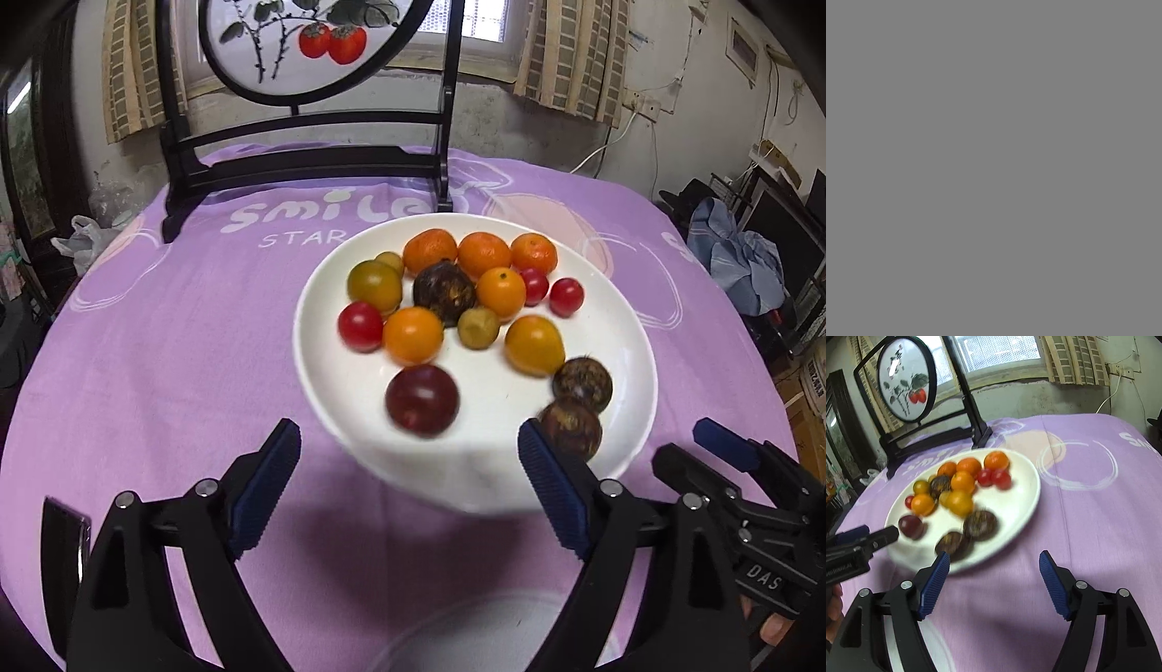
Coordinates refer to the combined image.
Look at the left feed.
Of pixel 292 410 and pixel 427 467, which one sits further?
pixel 292 410

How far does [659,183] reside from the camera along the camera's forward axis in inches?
33.41

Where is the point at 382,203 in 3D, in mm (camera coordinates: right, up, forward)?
(-29, 154, 333)

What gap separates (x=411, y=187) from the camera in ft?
1.20

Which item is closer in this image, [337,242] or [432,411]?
[432,411]

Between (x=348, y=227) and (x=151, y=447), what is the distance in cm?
25.6

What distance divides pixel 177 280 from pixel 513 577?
0.35m

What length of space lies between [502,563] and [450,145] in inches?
40.95

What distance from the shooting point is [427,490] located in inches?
5.06

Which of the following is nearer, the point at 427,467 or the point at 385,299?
the point at 427,467

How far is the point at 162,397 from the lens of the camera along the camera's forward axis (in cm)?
17.3

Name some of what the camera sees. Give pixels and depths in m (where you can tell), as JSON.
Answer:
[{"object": "purple printed bedsheet-style cloth", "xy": [181, 336], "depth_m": 0.207}, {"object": "decorative round screen", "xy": [305, 46]}]

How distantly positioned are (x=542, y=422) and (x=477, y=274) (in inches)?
5.05

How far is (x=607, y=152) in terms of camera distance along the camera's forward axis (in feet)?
2.62

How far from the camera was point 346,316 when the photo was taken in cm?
19.2

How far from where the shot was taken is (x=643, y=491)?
0.504 feet

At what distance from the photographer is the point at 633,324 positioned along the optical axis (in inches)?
8.18

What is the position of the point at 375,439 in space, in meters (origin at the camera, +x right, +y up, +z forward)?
(-0.017, -0.052, 0.161)
